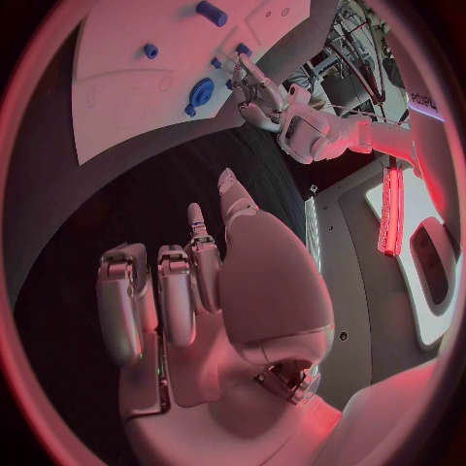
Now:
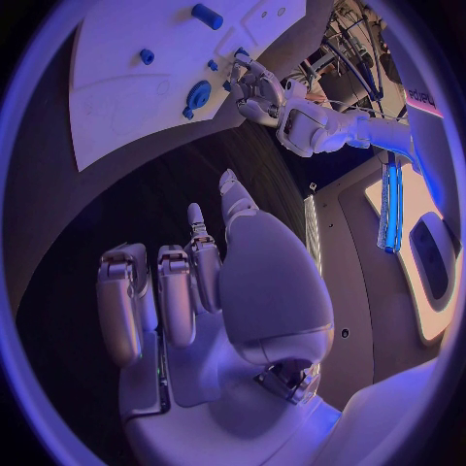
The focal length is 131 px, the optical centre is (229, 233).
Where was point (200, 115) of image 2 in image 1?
[202, 112]
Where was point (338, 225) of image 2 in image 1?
[338, 228]
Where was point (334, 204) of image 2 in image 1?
[334, 207]
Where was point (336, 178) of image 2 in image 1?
[337, 180]
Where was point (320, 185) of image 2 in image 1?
[321, 188]
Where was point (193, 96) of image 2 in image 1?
[196, 93]
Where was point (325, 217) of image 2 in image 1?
[326, 220]
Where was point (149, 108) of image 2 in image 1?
[151, 103]
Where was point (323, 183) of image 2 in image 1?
[324, 185]
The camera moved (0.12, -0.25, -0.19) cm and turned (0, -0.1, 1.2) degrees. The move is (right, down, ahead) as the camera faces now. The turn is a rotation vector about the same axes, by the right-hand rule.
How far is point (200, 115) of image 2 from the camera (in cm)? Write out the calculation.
Same point in image 1: (202, 112)
Lens distortion: too large to triangulate
Estimated depth ≈ 30.3 cm
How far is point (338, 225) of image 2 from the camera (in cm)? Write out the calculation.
Same point in image 1: (338, 228)
Lens distortion: too large to triangulate
Estimated depth ≈ 151.6 cm
